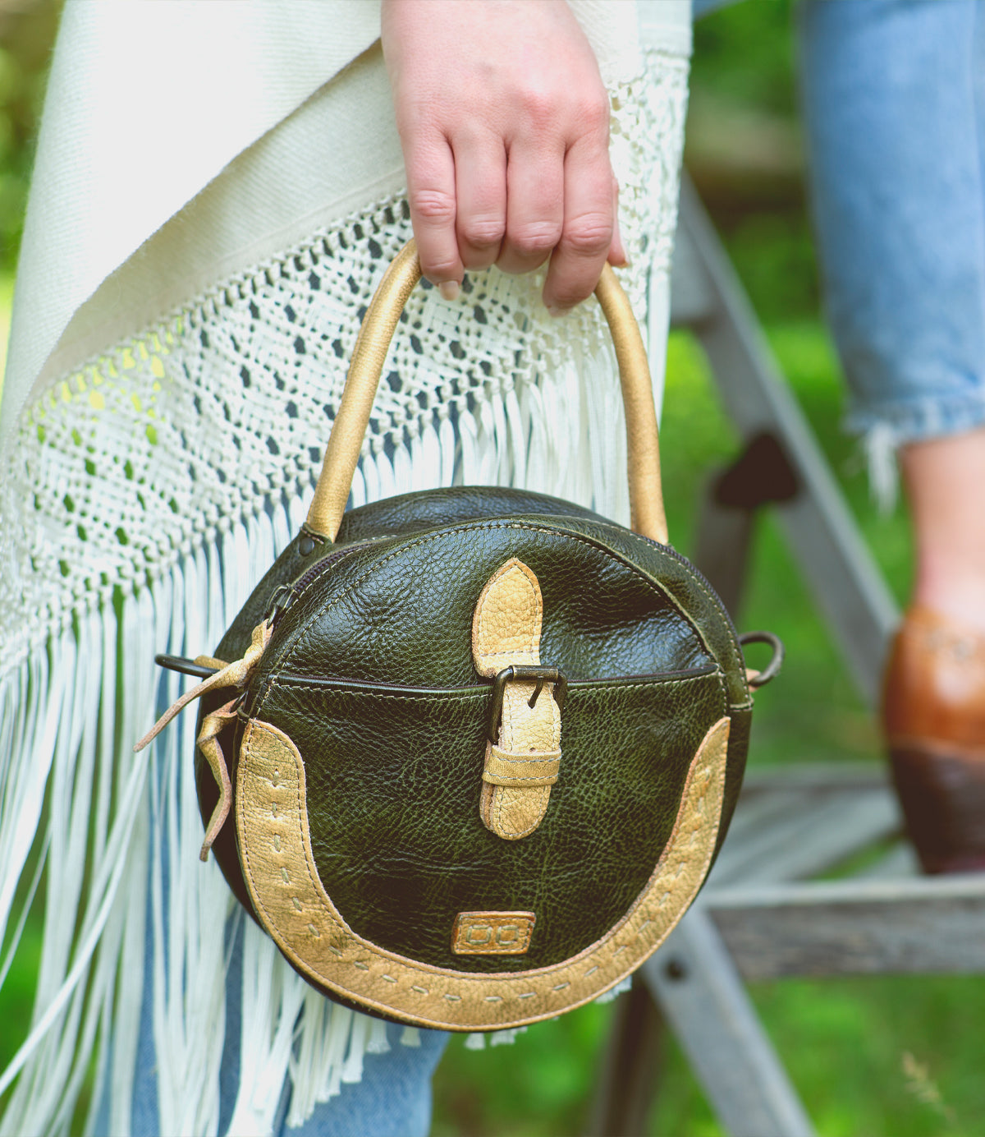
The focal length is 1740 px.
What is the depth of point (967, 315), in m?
0.892
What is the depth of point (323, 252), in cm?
66.5
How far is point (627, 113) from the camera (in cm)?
66.7
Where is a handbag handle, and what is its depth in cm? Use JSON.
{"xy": [373, 370], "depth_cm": 62.9}
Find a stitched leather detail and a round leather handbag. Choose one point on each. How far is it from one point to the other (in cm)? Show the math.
Stitched leather detail: pixel (428, 983), depth ~ 61.7 cm
Round leather handbag: pixel (470, 728), depth ~ 60.1 cm
Difference in the image plane ~ 9.3 cm
Depth difference = 61.7 - 60.1 = 1.6 cm
Distance = sqrt(difference in the image plane**2 + depth difference**2) = sqrt(9.3**2 + 1.6**2) = 9.4 cm
